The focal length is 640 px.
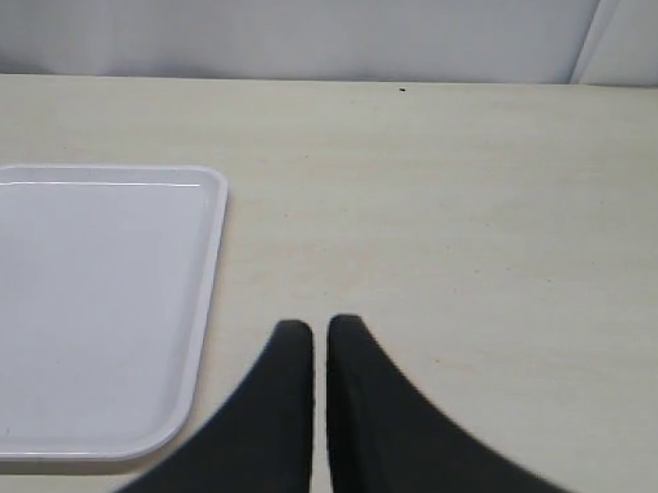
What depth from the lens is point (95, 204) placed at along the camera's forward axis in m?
0.478

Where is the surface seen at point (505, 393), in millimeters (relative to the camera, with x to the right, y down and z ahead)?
(94, 78, 355)

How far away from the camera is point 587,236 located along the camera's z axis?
0.475 m

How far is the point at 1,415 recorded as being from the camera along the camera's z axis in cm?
32.8

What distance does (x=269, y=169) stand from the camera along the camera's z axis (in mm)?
531

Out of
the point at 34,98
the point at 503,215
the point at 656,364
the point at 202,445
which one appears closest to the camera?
the point at 202,445

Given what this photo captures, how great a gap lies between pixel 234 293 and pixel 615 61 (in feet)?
1.605

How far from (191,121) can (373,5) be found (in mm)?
215

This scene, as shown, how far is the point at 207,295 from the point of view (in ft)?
1.289

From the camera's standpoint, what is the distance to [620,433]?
1.114 feet

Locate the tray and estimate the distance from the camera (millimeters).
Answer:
(63,306), 391 millimeters

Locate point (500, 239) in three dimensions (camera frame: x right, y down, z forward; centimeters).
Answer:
(12.1, -0.5, 46.5)

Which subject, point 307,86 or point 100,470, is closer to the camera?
point 100,470

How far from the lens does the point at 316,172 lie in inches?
20.88

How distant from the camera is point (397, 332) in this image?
15.18 inches

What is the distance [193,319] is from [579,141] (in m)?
0.396

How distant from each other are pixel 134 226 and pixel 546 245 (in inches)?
11.59

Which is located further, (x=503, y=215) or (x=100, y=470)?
(x=503, y=215)
